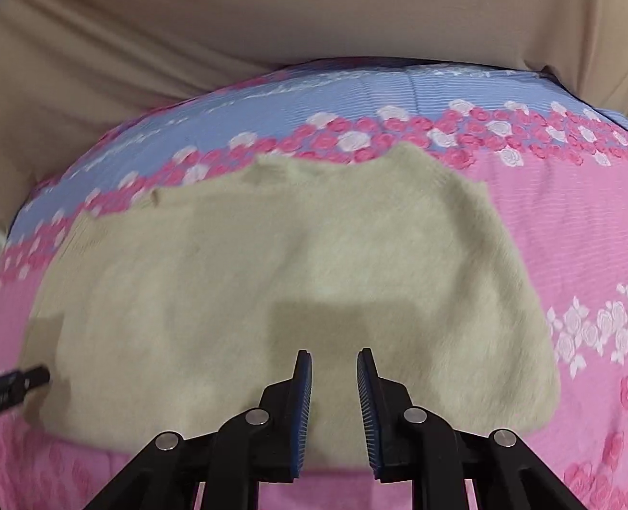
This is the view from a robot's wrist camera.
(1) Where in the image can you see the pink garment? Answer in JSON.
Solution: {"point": null}
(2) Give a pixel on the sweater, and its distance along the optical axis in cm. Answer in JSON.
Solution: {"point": [283, 276], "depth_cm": 20.2}
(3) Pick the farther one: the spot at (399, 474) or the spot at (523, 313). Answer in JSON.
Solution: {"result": "spot at (523, 313)"}
